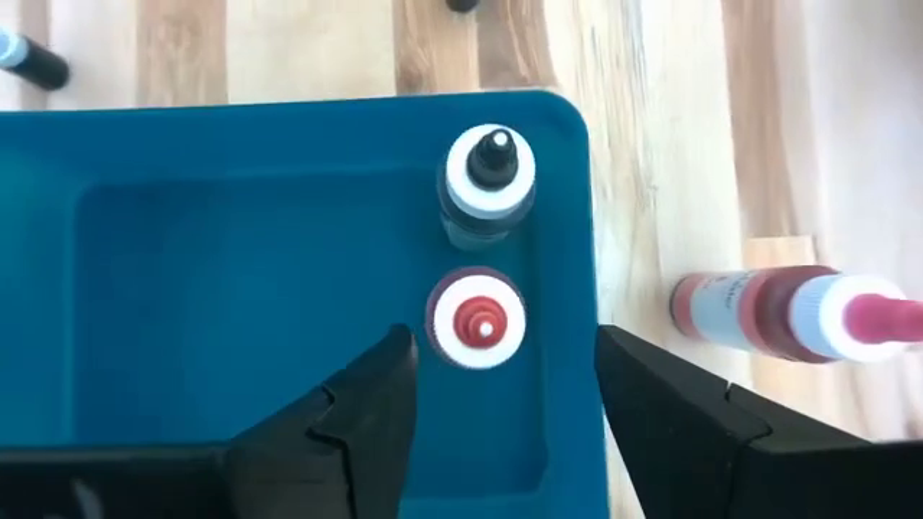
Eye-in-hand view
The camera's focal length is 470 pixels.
Would choosing the pink-capped bottle near x=786, y=316 be an error if the request was for whichever of the pink-capped bottle near x=786, y=316 and the red cap near x=479, y=320 is further right in the image?
Answer: No.
Suppose a caption reads 'the pink-capped bottle near x=786, y=316 appears on the right side of the red cap near x=479, y=320'. Is the caption in error?
Answer: No.
